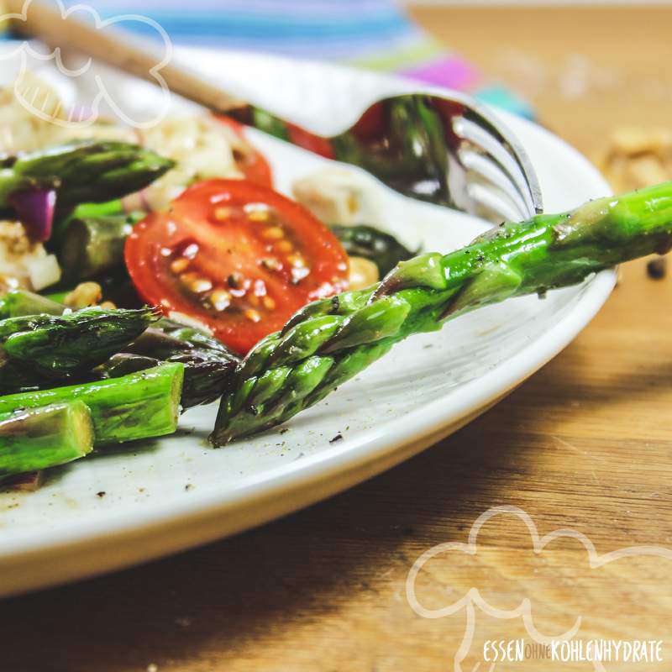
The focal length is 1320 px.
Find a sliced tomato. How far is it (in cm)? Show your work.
Location: (234, 259)
Edge pixels: (125, 252), (347, 267)
Size in pixels = √((347 − 125)² + (267 − 252)²) = 223 px
True size ≈ 3.4 cm
Distance from the camera = focal length × true size ÷ size in pixels = 1320 × 3.4 ÷ 223 = 20.1 cm
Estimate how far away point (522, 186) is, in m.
0.208
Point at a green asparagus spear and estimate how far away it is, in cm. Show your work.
Location: (184, 350)
Edge pixels: (112, 357), (234, 370)
Size in pixels = √((234 − 112)² + (370 − 357)²) = 123 px
True size ≈ 1.7 cm
Distance from the camera = focal length × true size ÷ size in pixels = 1320 × 1.7 ÷ 123 = 18.2 cm
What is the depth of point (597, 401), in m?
0.198
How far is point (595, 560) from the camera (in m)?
0.166
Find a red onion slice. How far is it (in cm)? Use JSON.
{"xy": [35, 211], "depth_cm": 21.2}
